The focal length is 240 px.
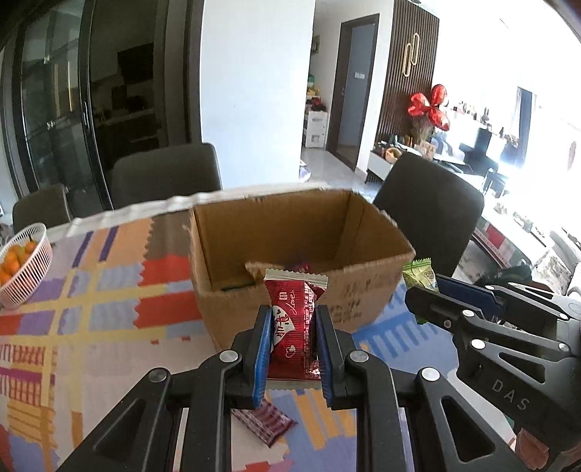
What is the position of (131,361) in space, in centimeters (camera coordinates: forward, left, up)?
(24.4, 22.8, -17.3)

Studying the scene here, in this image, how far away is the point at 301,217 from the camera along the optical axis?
1.130 ft

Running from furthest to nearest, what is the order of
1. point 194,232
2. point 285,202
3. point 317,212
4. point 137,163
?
1. point 137,163
2. point 317,212
3. point 285,202
4. point 194,232

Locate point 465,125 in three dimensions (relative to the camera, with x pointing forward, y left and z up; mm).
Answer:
(2480, -2534, 1678)

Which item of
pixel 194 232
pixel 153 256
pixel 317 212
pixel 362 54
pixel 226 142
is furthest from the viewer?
pixel 362 54

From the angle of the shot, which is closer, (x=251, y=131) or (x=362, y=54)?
(x=251, y=131)

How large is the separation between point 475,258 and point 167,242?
89.67 inches

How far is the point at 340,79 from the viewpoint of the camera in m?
2.91

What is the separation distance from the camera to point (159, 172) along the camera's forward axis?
65.5 cm

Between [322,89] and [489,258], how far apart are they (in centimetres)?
332.0

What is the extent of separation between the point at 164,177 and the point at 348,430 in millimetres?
778

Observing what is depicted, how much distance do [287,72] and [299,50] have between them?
0.16 m

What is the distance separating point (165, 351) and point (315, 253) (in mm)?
288

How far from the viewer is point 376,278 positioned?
237 mm

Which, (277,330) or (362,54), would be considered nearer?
(277,330)

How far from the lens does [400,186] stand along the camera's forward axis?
0.77 metres

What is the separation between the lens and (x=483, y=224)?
1504mm

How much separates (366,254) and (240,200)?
196mm

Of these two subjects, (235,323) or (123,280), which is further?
(123,280)

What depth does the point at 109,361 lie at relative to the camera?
9.19 inches

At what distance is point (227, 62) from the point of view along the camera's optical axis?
97.8cm

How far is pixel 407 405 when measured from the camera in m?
0.06

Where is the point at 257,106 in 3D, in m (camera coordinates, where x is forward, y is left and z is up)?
(1.195, 0.187, 0.738)
